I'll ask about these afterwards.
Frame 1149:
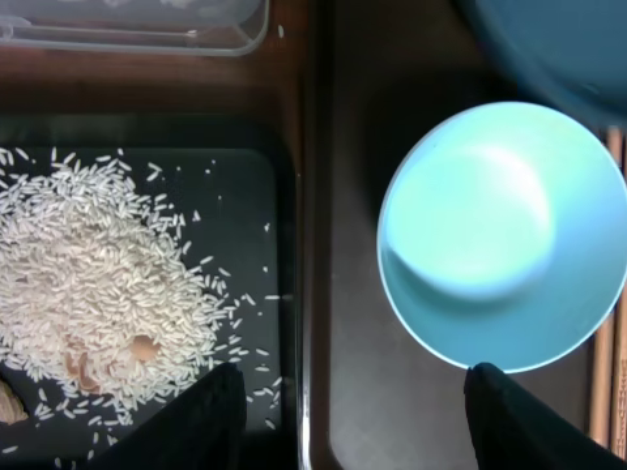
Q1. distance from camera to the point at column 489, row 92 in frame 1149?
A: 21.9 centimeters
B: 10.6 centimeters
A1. A

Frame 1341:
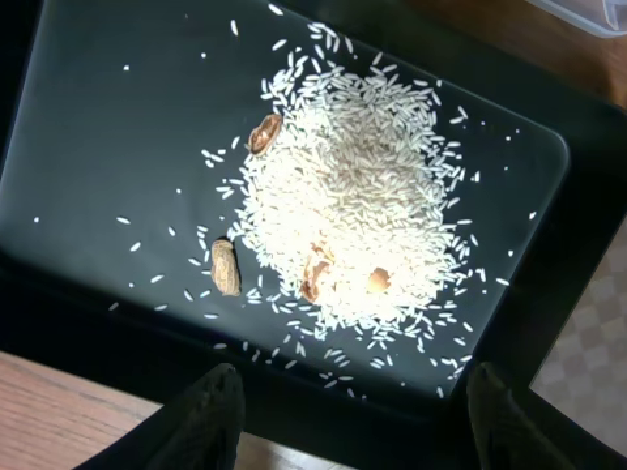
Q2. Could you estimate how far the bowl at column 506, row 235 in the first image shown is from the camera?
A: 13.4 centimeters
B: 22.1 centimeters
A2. B

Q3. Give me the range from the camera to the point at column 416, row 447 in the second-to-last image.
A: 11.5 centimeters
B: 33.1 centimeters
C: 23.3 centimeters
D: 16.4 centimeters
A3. C

